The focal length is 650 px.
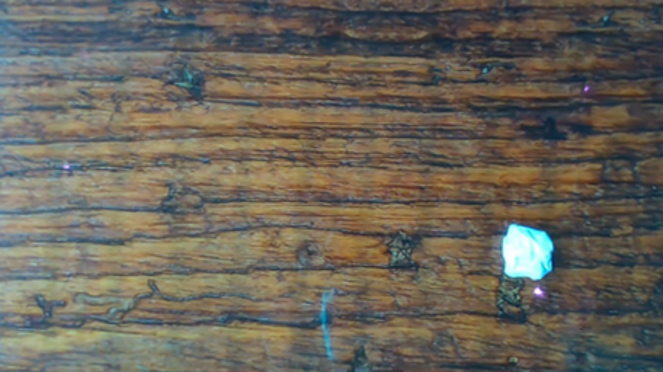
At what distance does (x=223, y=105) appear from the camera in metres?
0.433

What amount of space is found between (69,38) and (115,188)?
101 mm

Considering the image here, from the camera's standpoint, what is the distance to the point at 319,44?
1.415ft

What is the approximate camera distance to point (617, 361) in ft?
1.378

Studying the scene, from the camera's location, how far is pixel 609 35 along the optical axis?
42.4 centimetres

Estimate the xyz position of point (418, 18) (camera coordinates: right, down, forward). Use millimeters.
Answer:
(57, -110, 429)

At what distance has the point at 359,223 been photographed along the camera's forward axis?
0.428m

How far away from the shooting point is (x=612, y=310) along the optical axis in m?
0.421

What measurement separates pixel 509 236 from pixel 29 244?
1.020 ft

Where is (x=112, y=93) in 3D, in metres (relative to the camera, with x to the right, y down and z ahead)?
(-0.141, -0.060, 0.436)

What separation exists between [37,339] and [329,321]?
0.620 ft

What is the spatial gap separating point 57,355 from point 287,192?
0.182 m

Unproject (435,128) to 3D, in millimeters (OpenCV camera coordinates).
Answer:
(68, -38, 427)

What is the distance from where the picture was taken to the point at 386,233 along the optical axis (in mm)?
427

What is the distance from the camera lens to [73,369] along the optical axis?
0.434 meters

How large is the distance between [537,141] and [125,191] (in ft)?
0.885

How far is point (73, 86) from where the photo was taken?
437 millimetres

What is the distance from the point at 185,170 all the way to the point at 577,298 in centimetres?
27.0
